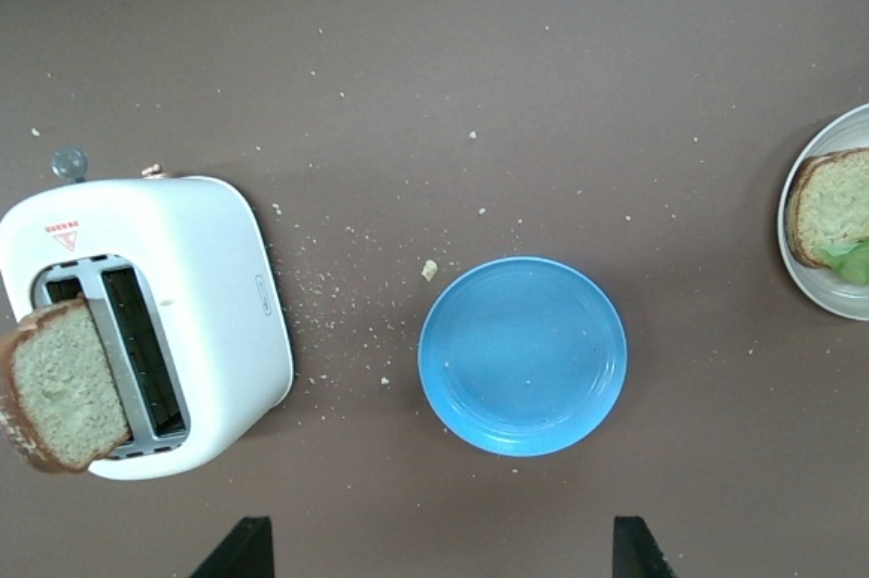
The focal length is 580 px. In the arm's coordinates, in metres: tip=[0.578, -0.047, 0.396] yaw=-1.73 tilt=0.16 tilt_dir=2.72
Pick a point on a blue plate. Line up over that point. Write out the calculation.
Blue plate: at (522, 355)
Where the gripper would land: (487, 278)
Error right in the image ≈ 0.033 m
Error up in the image ≈ -0.078 m
Image right, in the arm's axes = (cos(yaw), sin(yaw)) = (cos(-1.73), sin(-1.73)) = (-0.159, -0.987)
Image up, in the arm's axes = (-sin(yaw), cos(yaw)) = (0.987, -0.159)
Move = error right · image right + error up · image up = 0.033 · (-0.159, -0.987) + (-0.078) · (0.987, -0.159) = (-0.082, -0.020) m
New position = tip + move = (0.578, -0.047) + (-0.082, -0.020) = (0.496, -0.067) m
Length of the move = √((-0.082)² + (-0.020)²) = 0.084 m
Lined up to begin with (within 0.02 m)? 0.084 ≥ 0.02, so no
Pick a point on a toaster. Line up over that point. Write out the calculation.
Toaster: at (164, 255)
Where the gripper would land: (487, 278)
Error right in the image ≈ -0.218 m
Error up in the image ≈ 0.047 m
Image right, in the arm's axes = (cos(yaw), sin(yaw)) = (cos(-1.73), sin(-1.73)) = (-0.159, -0.987)
Image up, in the arm's axes = (-sin(yaw), cos(yaw)) = (0.987, -0.159)
Move = error right · image right + error up · image up = -0.218 · (-0.159, -0.987) + 0.047 · (0.987, -0.159) = (0.081, 0.208) m
New position = tip + move = (0.578, -0.047) + (0.081, 0.208) = (0.659, 0.161) m
Length of the move = √(0.081² + 0.208²) = 0.223 m
Lined up to begin with (within 0.02 m)? 0.223 ≥ 0.02, so no
